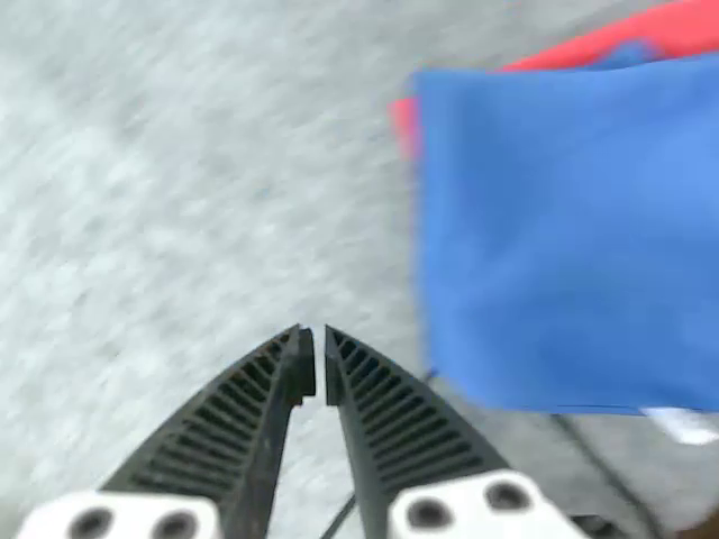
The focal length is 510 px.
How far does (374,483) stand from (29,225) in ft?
0.974

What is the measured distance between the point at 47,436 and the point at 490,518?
32.0 cm

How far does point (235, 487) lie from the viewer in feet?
0.270

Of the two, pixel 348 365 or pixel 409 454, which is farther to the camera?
pixel 348 365

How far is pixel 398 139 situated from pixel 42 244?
0.709 feet

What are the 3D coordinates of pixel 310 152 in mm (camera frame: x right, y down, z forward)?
(-21, -56, 257)

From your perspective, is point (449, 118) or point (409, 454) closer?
point (409, 454)

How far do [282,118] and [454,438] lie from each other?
204 millimetres

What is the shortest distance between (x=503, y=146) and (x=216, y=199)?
0.485 feet

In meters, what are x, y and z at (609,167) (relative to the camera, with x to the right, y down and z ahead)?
(0.101, -0.037, 0.201)

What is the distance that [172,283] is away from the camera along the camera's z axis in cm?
28.0

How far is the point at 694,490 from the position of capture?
222 mm

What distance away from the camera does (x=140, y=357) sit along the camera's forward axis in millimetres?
288

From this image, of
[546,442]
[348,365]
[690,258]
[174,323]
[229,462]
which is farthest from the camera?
[174,323]

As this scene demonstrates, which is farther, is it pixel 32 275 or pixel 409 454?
pixel 32 275

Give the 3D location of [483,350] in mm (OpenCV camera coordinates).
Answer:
(56, 38, 219)

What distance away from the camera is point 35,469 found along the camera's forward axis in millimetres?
313

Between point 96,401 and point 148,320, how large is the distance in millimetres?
61

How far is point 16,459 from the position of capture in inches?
12.47

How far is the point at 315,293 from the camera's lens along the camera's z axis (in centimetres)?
26.1

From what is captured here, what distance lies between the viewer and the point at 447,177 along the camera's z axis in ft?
0.719

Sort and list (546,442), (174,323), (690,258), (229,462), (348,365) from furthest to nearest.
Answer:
(174,323), (546,442), (690,258), (348,365), (229,462)

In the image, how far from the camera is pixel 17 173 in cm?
30.0
